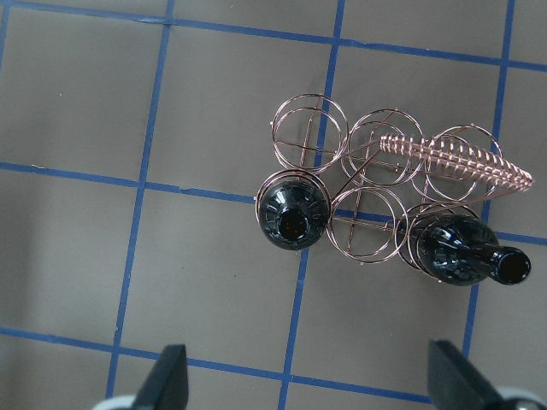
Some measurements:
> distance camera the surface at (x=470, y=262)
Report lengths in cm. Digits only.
34.8
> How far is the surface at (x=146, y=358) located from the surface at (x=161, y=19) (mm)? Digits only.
486
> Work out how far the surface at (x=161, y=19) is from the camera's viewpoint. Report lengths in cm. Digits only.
57.2
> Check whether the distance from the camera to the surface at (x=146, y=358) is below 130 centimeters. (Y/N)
Y.
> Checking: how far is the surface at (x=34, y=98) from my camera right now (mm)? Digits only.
577
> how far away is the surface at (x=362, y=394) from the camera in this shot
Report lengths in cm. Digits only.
55.2
